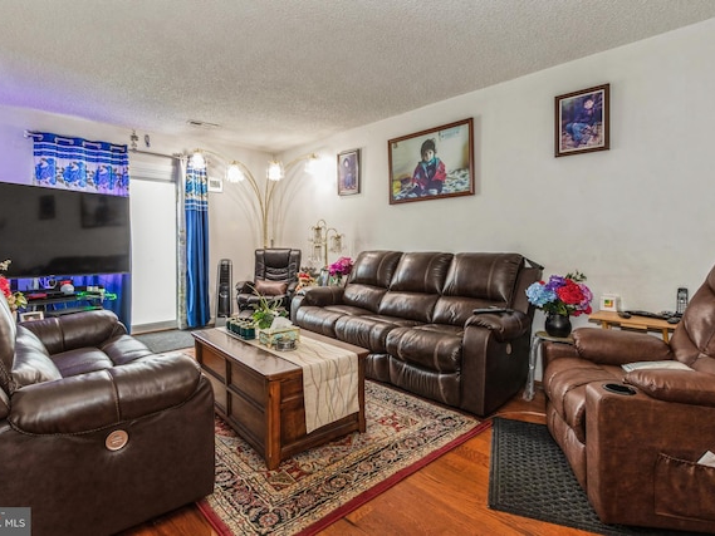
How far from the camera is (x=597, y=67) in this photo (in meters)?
2.89

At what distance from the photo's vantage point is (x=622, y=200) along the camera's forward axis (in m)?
2.80

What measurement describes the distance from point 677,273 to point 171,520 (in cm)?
319

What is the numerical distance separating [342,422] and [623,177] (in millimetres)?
2539

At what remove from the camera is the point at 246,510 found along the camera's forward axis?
1630 mm

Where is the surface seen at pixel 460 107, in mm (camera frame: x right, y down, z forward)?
(959, -1505, 3661)

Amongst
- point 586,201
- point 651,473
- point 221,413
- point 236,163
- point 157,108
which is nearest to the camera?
point 651,473

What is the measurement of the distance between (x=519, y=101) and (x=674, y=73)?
1.00m

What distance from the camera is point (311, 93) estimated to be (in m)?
3.53

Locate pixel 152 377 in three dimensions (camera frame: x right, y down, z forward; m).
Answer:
(-0.78, 0.41, 1.45)

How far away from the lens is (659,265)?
8.73 feet

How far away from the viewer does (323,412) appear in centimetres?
207

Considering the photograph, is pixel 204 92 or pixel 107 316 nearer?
pixel 107 316

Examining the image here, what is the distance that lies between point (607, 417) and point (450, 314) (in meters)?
1.69

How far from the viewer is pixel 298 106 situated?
12.6 ft

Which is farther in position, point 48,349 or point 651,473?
point 48,349

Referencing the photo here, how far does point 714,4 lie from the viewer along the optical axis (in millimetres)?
2309

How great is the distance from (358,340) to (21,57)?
10.6ft

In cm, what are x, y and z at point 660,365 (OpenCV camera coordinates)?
(144, 47, 189)

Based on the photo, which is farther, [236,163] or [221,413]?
[236,163]

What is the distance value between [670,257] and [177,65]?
375cm

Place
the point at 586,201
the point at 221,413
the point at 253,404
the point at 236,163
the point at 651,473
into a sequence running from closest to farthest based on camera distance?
the point at 651,473 → the point at 253,404 → the point at 221,413 → the point at 586,201 → the point at 236,163

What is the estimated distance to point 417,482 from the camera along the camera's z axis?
1.85m
